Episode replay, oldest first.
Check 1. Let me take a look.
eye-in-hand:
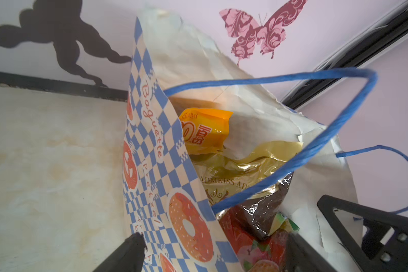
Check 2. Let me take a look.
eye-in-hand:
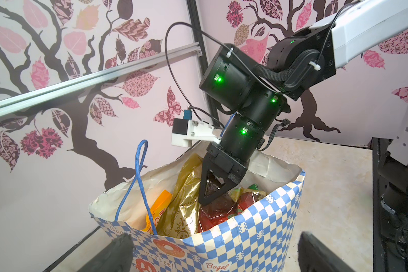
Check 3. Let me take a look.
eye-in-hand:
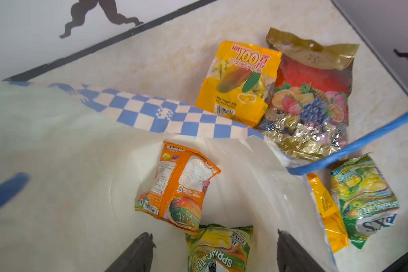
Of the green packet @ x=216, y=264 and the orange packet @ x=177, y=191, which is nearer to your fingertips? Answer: the green packet
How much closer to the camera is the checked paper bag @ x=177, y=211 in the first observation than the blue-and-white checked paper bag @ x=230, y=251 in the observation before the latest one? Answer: 58 millimetres
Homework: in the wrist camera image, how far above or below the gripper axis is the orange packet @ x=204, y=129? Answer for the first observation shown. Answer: up by 5 millimetres
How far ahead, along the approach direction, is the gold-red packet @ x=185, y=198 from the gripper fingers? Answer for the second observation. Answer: around 171 millimetres
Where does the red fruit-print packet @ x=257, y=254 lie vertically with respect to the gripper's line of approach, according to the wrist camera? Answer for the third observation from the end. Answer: down by 100 millimetres
